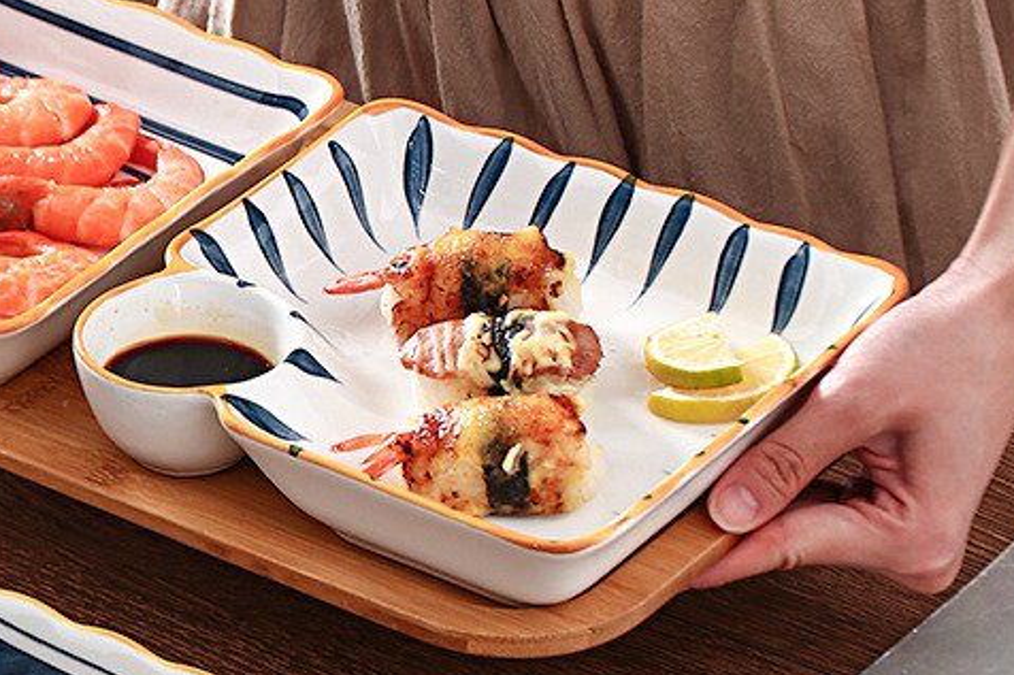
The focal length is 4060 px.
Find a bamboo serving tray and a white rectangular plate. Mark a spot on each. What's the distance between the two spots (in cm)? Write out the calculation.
Bamboo serving tray: pixel (124, 482), depth ≈ 128.7 cm
White rectangular plate: pixel (623, 299), depth ≈ 136.5 cm
Gap across the image ≈ 17.6 cm
Depth gap = 136.5 − 128.7 = 7.8 cm
Total distance = √(gap across the image² + depth gap²) = √(17.6² + 7.8²) = 19.3 cm
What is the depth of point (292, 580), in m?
1.252
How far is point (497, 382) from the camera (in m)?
1.289
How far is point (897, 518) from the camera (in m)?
1.264
